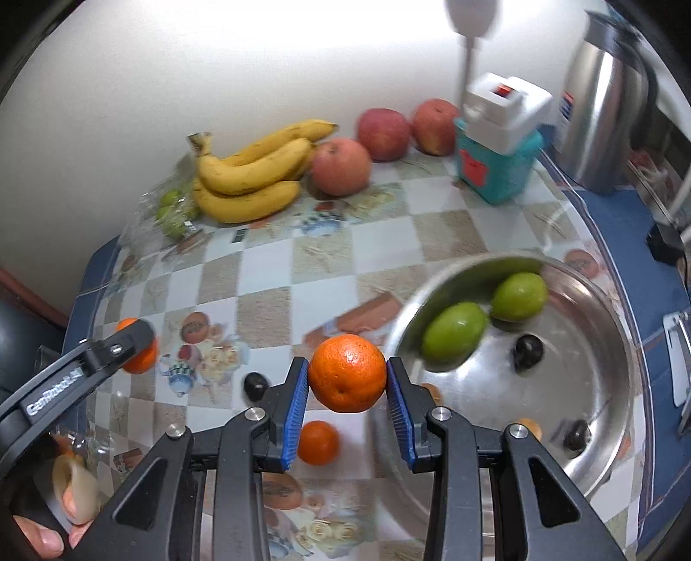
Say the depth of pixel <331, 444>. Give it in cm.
17.0
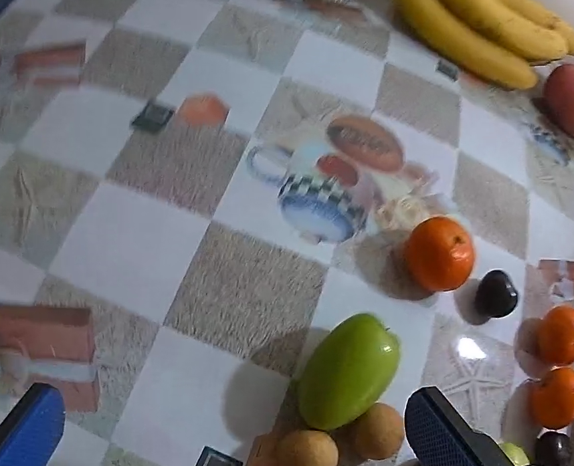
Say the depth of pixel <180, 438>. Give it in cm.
16.1
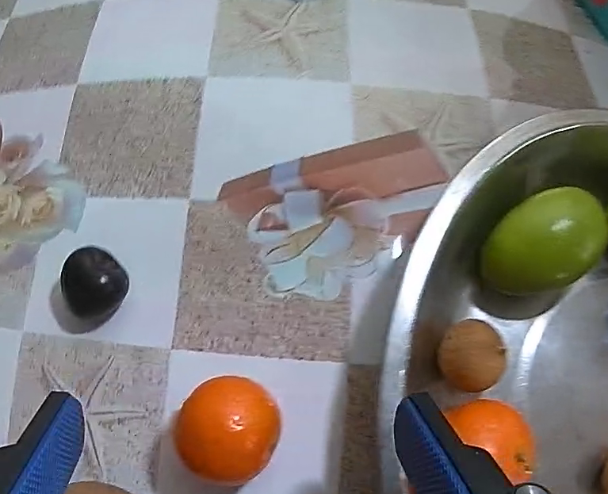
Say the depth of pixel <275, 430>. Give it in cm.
14.4
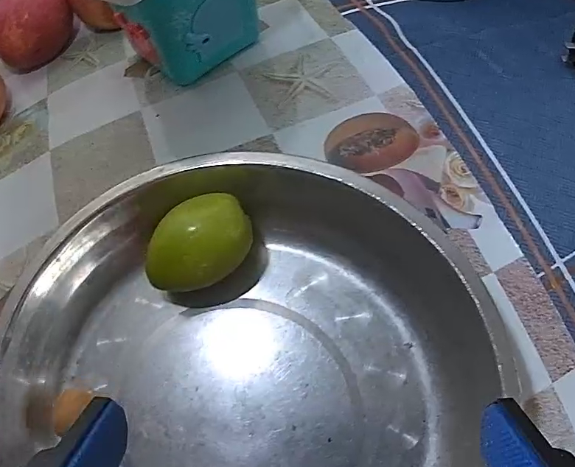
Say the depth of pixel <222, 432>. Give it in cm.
18.3
